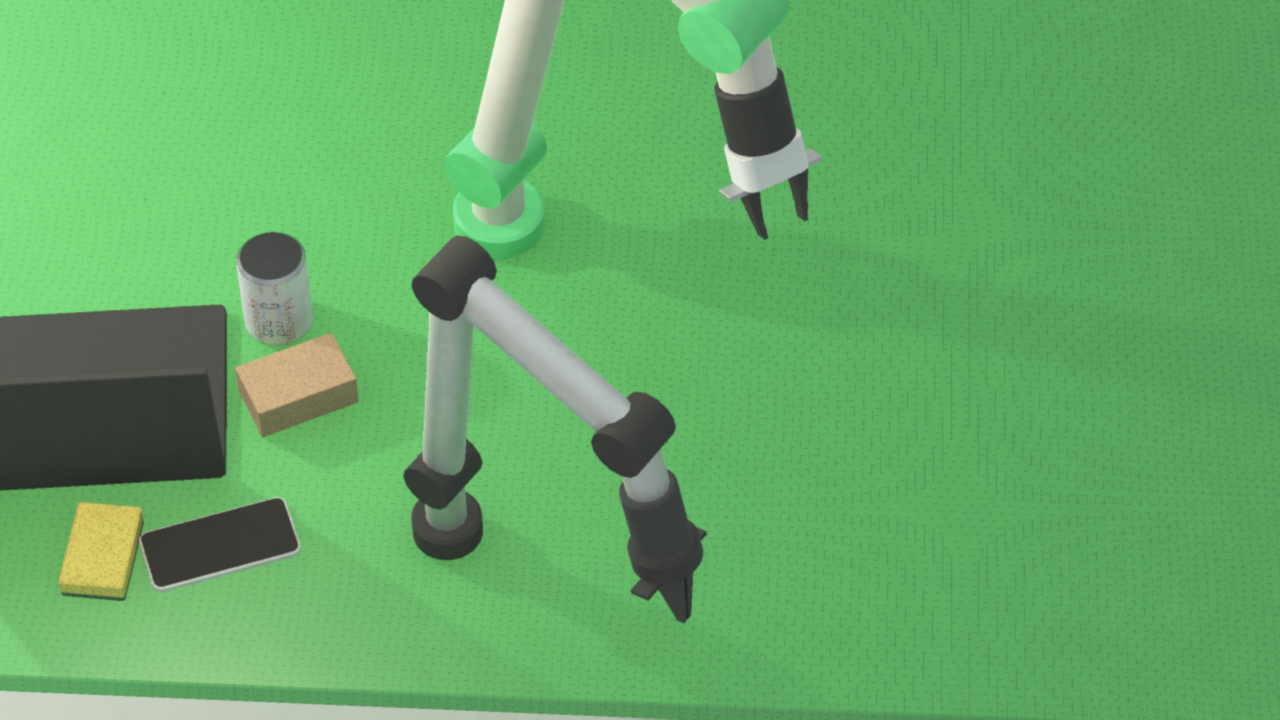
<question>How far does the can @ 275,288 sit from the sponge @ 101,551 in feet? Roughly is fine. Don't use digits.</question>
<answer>one foot</answer>
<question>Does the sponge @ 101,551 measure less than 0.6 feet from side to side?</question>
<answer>yes</answer>
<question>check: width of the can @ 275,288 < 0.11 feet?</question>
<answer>no</answer>
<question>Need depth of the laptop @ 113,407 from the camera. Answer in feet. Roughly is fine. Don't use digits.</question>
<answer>twelve feet</answer>
